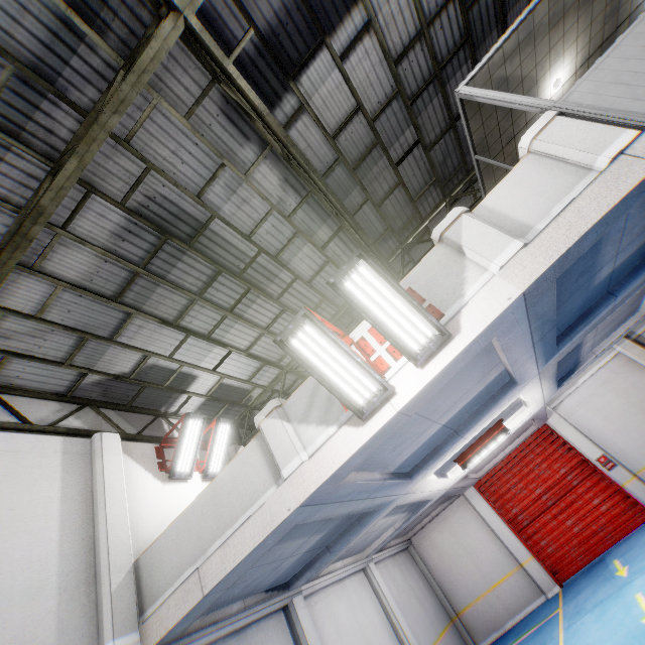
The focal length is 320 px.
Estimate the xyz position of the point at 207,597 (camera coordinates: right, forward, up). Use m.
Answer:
(-1.73, 4.82, -4.11)

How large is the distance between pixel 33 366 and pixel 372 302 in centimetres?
748

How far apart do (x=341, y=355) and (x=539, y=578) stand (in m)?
13.1

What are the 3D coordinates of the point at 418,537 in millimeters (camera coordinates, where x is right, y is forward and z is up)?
(4104, 13750, -9174)

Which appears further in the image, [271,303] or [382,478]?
[271,303]

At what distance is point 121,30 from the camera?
4641mm

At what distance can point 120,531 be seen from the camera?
6082 millimetres

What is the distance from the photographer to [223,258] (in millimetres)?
7574

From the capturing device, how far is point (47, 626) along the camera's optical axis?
4.68m

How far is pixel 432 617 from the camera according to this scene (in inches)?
446

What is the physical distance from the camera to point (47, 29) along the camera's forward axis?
4312mm

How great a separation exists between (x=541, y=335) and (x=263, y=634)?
8.09m

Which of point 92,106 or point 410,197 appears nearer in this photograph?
point 92,106

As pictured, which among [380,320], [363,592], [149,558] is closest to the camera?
[380,320]

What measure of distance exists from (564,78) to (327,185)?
544 centimetres

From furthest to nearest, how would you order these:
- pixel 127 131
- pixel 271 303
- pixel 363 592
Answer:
pixel 363 592
pixel 271 303
pixel 127 131

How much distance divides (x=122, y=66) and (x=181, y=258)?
333cm

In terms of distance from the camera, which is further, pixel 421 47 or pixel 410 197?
pixel 410 197

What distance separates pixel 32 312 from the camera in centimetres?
627

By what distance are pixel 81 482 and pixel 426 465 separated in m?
7.11

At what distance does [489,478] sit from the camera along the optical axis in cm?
1308

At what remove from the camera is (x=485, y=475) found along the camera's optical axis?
43.4ft

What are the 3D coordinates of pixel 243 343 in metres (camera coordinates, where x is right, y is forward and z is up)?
(-2.34, 9.53, -0.61)
